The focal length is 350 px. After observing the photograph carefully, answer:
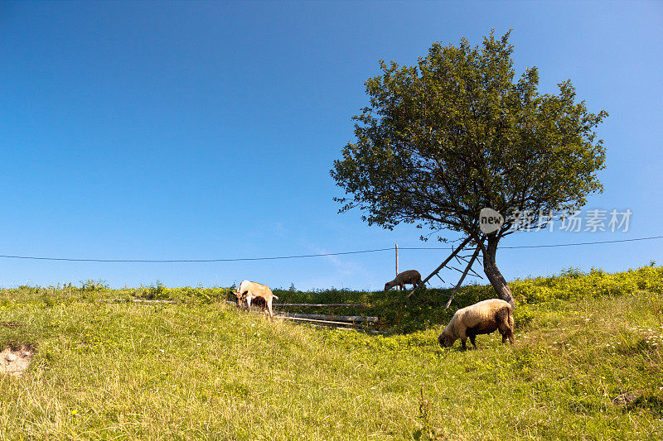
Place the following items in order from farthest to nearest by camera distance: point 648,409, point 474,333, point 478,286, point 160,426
1. point 478,286
2. point 474,333
3. point 648,409
4. point 160,426

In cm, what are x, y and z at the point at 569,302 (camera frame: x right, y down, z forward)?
(1220, 420, 1805)

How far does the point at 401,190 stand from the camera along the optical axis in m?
21.5

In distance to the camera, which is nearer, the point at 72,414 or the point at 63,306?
the point at 72,414

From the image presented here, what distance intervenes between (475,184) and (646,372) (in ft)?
42.4

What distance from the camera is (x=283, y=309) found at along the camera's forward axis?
25.2 metres

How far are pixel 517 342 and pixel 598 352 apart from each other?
3.16m

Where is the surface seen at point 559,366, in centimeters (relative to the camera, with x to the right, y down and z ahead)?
(661, 423, 1021)

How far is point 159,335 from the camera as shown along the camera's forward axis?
11539mm

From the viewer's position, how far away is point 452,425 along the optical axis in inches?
275

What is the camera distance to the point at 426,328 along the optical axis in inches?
705

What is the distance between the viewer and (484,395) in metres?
9.12

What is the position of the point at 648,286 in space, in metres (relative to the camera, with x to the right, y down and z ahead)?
(16.38, 3.43, 18.22)

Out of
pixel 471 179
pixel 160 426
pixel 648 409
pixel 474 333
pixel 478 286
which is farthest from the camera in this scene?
pixel 478 286

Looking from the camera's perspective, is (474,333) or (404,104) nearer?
(474,333)

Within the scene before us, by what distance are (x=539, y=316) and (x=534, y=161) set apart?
8.26 metres

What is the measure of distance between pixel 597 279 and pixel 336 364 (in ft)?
59.0

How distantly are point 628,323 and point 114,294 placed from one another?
2477 cm

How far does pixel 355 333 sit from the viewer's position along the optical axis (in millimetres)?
17406

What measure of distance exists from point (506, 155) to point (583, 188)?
4.93 metres

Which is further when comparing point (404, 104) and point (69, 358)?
point (404, 104)

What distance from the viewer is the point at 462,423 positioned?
7.19 meters

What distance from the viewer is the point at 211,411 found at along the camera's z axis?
676 centimetres
